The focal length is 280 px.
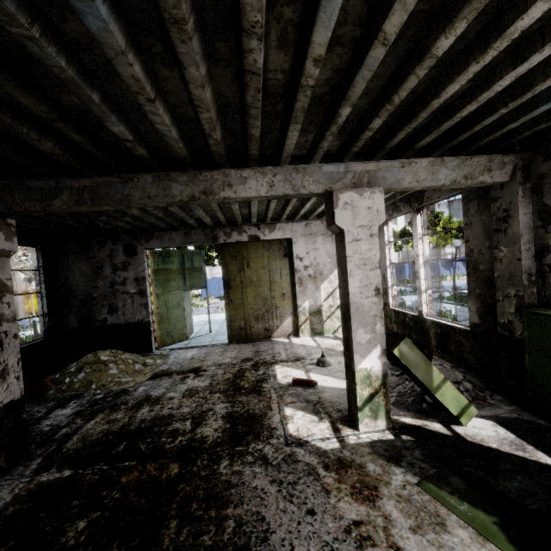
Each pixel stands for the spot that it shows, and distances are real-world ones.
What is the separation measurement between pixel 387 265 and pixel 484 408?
5.73m

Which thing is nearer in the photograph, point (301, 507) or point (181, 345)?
point (301, 507)

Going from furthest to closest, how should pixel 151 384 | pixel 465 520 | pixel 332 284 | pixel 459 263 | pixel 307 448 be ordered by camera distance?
pixel 459 263
pixel 332 284
pixel 151 384
pixel 307 448
pixel 465 520

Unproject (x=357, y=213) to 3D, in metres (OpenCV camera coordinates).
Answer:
(1.32, -0.99, 4.41)

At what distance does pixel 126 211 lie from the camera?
6938mm

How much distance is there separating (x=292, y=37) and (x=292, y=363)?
722 centimetres

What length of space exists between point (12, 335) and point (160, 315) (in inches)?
250

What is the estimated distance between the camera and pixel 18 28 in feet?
6.03

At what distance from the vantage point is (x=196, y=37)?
211 cm

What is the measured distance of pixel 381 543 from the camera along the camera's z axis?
2.70m

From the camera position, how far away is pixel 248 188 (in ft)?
14.3

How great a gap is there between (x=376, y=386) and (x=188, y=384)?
474 cm

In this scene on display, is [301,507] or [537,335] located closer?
[301,507]

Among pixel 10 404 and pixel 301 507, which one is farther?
pixel 10 404

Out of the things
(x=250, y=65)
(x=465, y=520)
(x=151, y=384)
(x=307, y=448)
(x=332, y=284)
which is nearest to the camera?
(x=250, y=65)

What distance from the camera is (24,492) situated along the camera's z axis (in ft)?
12.3

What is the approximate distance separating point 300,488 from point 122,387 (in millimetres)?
5644

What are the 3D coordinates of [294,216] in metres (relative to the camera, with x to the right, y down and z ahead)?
(0.69, -2.11, 9.84)

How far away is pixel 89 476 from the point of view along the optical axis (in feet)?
13.0

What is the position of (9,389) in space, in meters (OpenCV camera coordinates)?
(-4.17, 1.79, 4.32)

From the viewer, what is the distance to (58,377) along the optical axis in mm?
7566

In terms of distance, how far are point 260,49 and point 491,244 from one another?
569cm

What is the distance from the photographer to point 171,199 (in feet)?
14.1
